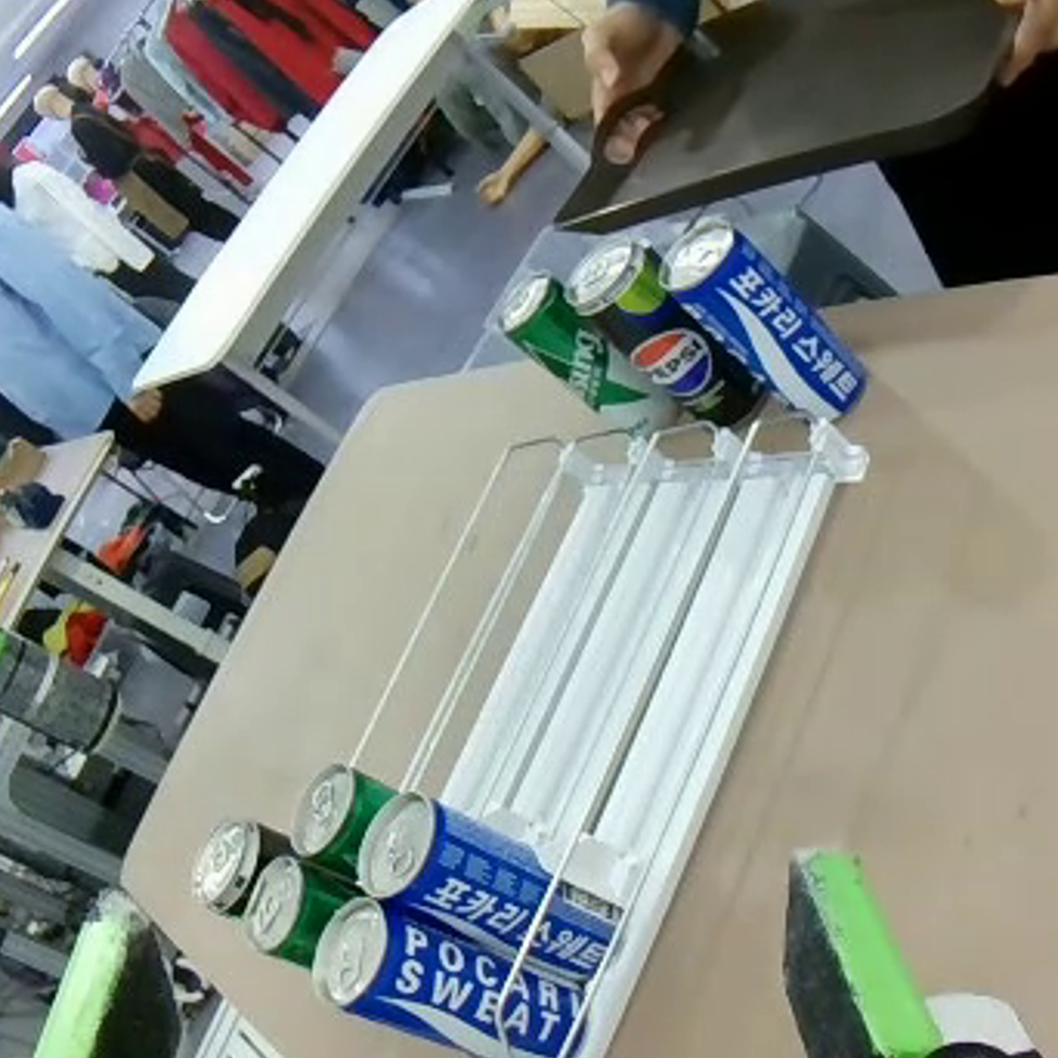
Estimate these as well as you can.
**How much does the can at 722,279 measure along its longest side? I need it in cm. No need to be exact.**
around 14 centimetres

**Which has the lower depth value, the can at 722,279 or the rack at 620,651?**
The can sits closer.

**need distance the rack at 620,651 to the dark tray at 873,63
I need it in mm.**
I'd say 429 millimetres.

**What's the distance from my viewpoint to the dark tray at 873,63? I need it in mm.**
682 millimetres, roughly.

